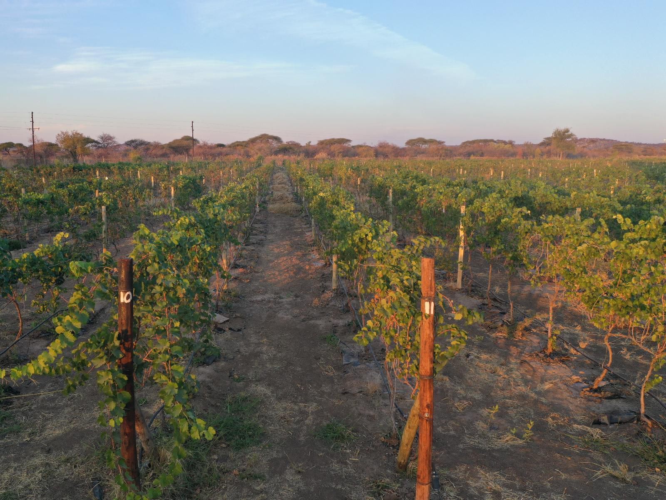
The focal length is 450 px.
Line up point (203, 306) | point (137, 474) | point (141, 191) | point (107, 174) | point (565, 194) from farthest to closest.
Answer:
point (107, 174) > point (141, 191) > point (565, 194) > point (203, 306) > point (137, 474)

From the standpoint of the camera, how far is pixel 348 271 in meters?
8.59

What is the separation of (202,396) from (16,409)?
2.19 metres

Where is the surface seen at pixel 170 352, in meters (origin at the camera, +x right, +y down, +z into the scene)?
(-1.43, 0.90, 3.94)

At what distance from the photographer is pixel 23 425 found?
5.13 m

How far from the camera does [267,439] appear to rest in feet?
16.5

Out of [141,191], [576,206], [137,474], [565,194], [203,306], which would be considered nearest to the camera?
[137,474]

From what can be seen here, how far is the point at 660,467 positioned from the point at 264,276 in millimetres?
8771

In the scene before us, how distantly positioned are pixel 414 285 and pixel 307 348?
3.65 metres

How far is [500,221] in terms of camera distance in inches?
341

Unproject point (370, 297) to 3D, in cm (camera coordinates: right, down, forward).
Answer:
(83, 104, 993)

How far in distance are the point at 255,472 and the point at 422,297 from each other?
2.46 meters

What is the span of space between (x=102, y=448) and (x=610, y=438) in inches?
216

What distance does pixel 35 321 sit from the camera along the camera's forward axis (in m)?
7.64

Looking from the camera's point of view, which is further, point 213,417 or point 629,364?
point 629,364

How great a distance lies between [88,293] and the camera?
11.7ft

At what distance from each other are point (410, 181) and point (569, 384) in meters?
12.4

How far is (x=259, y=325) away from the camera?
838cm

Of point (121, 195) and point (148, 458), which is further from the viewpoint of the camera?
point (121, 195)

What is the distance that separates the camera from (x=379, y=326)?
4.33m

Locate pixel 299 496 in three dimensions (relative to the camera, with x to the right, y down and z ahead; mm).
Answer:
(-311, 2286, 4168)

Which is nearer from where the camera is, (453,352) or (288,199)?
(453,352)

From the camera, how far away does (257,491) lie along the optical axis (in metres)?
4.22
